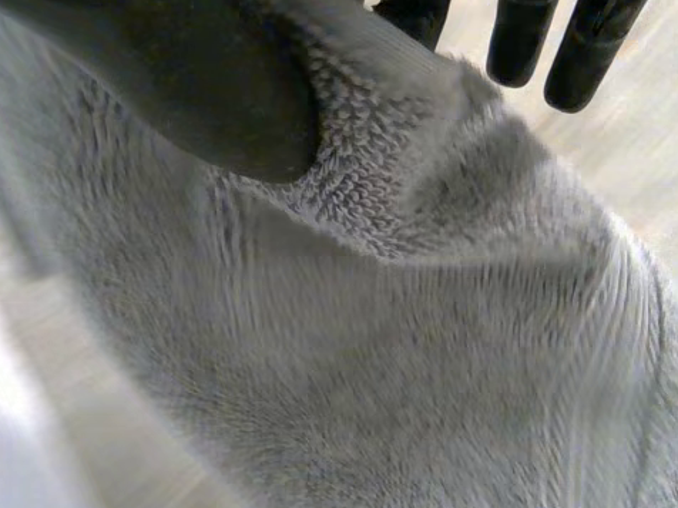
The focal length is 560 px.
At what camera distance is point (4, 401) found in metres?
0.651

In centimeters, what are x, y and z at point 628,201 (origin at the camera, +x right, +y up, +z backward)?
(30.8, 5.6, -58.6)

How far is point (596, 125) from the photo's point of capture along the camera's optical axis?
62.4 centimetres

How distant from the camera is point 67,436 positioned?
0.685m

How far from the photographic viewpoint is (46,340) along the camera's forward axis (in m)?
0.746

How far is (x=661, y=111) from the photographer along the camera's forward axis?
60.5 cm

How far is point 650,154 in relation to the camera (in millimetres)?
595

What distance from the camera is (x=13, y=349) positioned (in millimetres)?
742

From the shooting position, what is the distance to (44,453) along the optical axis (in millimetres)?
637

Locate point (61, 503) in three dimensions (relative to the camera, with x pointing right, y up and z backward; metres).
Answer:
(-0.288, -0.259, -0.595)

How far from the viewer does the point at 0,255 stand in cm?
82.6
